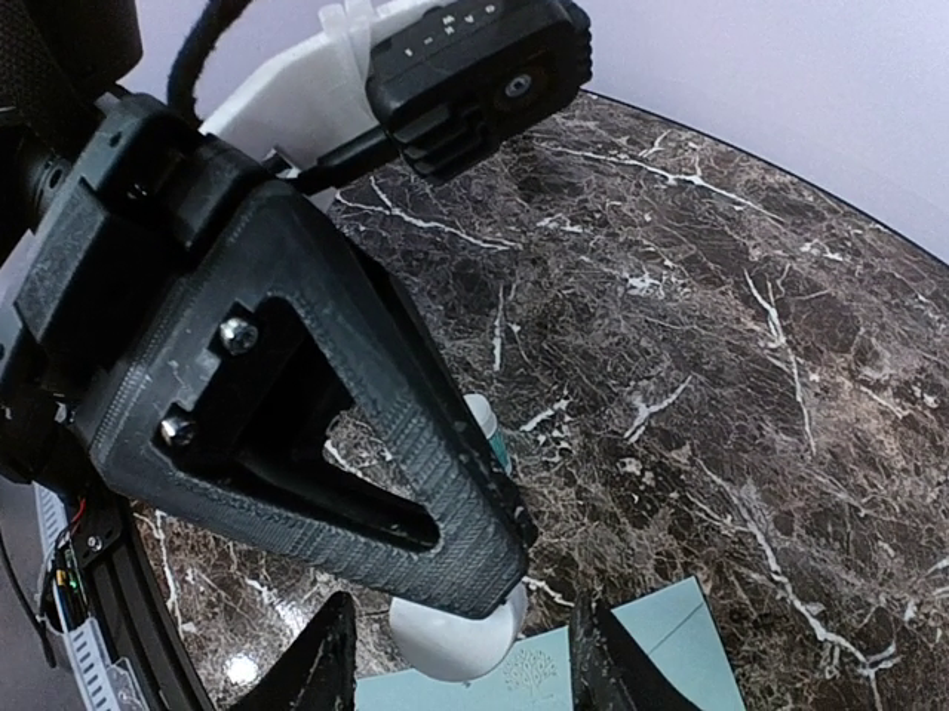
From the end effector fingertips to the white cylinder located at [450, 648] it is 10 millimeters.
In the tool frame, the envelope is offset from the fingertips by 121 millimeters to the right, 159 millimeters down and 97 millimeters forward.
